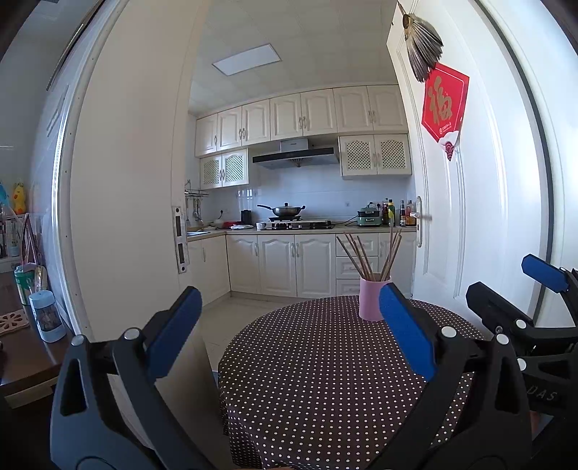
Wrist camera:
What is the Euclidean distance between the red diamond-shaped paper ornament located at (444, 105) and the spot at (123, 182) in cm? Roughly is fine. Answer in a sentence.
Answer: The vector from the red diamond-shaped paper ornament located at (444, 105) to the spot at (123, 182) has a length of 92 cm.
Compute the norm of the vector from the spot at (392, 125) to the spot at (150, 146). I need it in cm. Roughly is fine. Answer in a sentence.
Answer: Taking depth into account, the spot at (392, 125) and the spot at (150, 146) are 219 cm apart.
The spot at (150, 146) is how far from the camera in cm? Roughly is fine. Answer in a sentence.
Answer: The spot at (150, 146) sits 33 cm from the camera.
